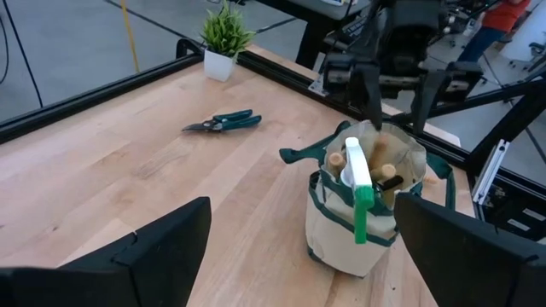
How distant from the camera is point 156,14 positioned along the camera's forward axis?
3.434 meters

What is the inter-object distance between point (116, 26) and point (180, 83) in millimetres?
3006

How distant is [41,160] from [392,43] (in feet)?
1.637

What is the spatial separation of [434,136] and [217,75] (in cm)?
59.1

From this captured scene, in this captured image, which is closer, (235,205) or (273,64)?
(235,205)

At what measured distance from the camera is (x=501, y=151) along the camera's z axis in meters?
0.608

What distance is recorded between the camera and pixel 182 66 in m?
0.682

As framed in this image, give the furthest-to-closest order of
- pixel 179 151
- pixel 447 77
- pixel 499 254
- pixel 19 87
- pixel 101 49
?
1. pixel 101 49
2. pixel 19 87
3. pixel 179 151
4. pixel 447 77
5. pixel 499 254

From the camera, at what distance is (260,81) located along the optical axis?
29.43 inches

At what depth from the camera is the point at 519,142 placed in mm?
3218

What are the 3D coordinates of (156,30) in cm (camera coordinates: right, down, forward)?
(-135.5, -144.0, 313.3)

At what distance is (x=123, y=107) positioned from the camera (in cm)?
52.0

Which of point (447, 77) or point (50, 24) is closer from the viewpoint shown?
point (447, 77)

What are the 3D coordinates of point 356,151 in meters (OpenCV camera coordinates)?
(0.080, -0.005, 0.272)

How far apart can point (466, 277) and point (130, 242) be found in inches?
3.41

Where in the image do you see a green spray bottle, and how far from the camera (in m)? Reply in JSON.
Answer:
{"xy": [358, 182], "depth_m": 0.237}

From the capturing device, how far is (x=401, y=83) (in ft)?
1.134

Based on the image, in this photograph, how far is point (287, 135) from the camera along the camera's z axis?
0.594 meters
